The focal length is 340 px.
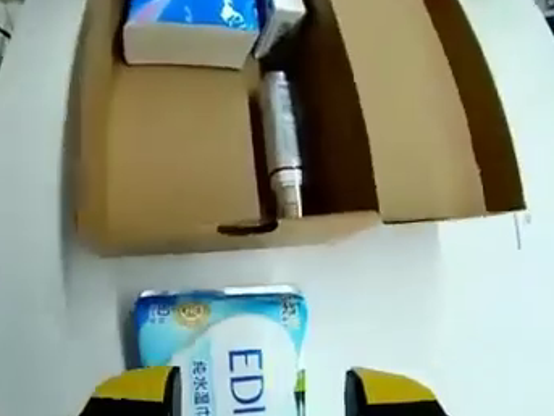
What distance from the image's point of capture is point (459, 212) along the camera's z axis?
0.738 feet

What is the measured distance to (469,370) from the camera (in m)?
0.296

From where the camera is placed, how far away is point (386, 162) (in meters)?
0.191

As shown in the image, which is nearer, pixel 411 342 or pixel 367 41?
pixel 367 41

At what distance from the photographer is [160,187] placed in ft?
0.752

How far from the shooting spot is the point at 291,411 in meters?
0.157

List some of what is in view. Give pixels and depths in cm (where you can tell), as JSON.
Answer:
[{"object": "white table", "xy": [548, 308]}, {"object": "open brown cardboard shoe box", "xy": [176, 155], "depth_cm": 23.8}]

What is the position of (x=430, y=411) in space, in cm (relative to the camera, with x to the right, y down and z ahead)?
(4.2, 5.3, 7.1)

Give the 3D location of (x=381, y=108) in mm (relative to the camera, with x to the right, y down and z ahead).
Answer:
(66, -62, 200)

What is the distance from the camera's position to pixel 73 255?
0.676 ft

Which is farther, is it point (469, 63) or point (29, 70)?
point (469, 63)

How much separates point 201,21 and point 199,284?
186mm

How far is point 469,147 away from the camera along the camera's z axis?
0.258 m

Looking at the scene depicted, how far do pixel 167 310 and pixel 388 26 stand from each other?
25.6 centimetres

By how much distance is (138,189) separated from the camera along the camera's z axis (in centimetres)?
22.4

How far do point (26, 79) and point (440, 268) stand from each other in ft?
1.369

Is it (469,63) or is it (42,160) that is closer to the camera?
(42,160)

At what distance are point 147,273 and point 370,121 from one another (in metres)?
0.175
